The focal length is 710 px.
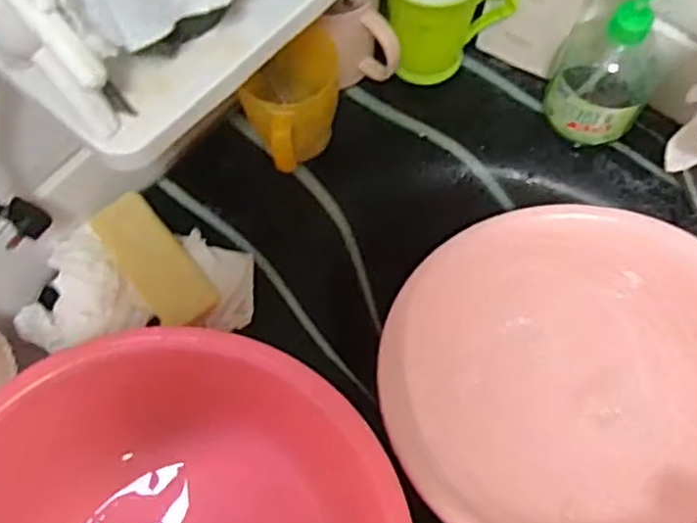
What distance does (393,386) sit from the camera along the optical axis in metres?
0.568

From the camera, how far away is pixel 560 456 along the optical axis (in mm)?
575

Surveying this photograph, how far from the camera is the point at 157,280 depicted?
590 millimetres

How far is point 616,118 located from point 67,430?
0.506m

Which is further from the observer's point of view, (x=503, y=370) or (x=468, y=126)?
(x=468, y=126)

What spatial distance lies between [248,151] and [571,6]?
0.319m

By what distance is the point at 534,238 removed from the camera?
65.6cm

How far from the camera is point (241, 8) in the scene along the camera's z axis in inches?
17.59

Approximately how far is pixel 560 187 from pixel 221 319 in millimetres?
331

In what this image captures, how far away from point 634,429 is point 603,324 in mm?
96

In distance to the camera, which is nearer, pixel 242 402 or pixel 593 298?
pixel 242 402

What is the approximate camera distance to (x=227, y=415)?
52.0 cm

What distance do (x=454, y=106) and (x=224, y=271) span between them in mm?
274

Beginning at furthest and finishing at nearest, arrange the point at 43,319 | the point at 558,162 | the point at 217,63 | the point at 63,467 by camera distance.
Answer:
1. the point at 558,162
2. the point at 43,319
3. the point at 63,467
4. the point at 217,63

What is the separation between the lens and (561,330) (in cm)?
62.5

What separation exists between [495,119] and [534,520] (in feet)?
1.190

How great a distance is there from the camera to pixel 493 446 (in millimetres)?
568

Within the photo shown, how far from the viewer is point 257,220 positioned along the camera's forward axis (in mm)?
649

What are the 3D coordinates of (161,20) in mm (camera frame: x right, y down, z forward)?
(-95, -121, 363)

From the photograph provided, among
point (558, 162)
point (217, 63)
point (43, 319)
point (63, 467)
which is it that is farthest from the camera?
point (558, 162)

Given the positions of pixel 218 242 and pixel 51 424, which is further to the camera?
pixel 218 242

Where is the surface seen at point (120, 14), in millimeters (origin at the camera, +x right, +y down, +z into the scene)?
(-112, -120, 353)

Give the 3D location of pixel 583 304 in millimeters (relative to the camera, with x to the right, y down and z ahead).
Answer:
(213, 40, 637)
